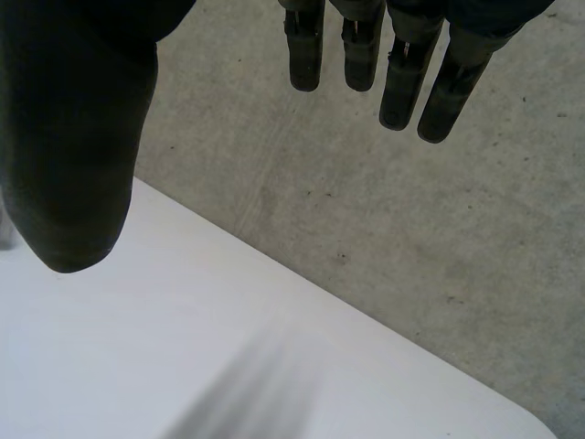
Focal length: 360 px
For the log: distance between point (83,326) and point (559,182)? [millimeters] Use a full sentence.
Between point (83,326) and point (559,182), the distance is 684 mm.
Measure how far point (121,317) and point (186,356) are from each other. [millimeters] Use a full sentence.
Point (186,356) lies at a distance from point (121,317) of about 86 mm.
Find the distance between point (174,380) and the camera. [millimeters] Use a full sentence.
Looking through the camera, point (174,380) is about 360 mm away.
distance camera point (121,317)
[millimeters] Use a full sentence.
Point (121,317) is at a depth of 404 mm.
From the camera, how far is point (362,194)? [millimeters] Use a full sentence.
Seen from the camera, point (362,194) lies at a depth of 655 mm.
